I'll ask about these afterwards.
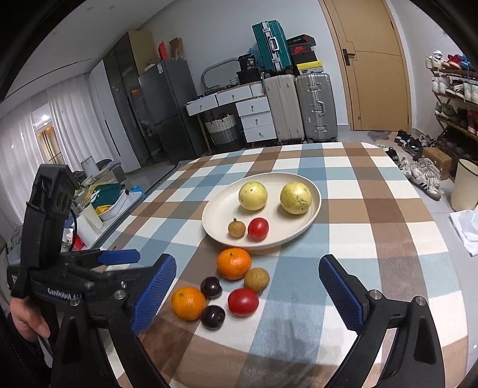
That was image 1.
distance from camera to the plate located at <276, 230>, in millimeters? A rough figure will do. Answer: 268
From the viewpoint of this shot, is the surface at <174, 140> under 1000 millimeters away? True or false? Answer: False.
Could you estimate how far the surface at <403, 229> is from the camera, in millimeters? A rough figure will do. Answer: 195
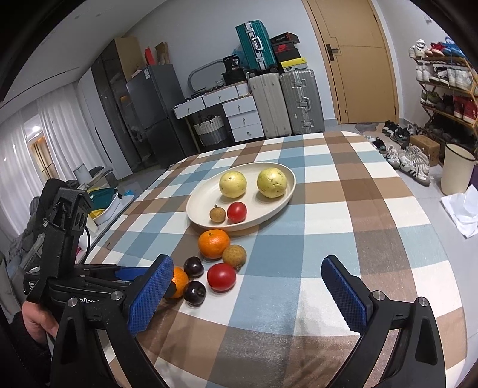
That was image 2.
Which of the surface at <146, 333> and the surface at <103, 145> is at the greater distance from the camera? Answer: surface at <103, 145>
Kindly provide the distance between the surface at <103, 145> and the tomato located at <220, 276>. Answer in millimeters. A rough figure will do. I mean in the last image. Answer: 4104
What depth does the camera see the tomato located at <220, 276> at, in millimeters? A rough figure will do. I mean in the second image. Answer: 180
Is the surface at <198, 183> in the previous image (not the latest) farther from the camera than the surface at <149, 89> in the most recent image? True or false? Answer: False.
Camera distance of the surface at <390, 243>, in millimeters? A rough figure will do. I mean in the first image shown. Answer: 188
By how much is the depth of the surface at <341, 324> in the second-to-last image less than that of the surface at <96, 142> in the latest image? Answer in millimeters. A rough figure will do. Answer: 2556
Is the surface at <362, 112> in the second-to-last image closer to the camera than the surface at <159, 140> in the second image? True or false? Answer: True.
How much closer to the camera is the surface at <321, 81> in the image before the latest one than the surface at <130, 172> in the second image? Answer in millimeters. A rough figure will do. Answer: 1679
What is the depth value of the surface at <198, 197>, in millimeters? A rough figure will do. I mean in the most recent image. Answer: 354
